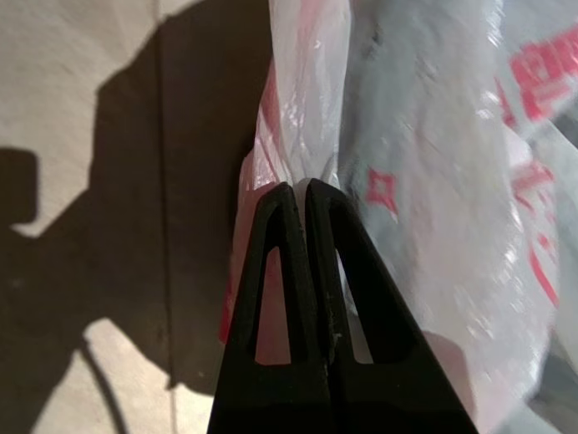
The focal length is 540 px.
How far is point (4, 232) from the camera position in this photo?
0.367m

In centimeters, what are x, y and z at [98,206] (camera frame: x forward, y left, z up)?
(38.9, 14.0, 0.7)

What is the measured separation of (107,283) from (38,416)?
0.343ft

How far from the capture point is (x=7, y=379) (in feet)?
1.197

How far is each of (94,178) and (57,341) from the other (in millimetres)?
121

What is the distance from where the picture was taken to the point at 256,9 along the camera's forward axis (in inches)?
17.05

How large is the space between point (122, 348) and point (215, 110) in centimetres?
19.4

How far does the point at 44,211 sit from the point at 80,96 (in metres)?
0.087

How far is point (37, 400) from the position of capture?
0.371 m

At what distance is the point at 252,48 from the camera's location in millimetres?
432

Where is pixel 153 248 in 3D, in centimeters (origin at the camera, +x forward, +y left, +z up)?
(40.3, 10.3, -2.4)

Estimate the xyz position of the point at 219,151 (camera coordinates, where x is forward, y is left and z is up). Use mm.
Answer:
(422, 55, 51)

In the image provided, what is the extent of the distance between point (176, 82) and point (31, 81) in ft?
0.342

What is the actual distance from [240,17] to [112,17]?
3.87 inches

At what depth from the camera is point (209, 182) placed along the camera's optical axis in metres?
0.418

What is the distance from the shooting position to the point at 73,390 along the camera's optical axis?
1.255 ft

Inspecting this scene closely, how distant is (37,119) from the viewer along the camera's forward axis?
37.7 cm

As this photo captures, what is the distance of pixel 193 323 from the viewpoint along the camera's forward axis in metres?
0.414
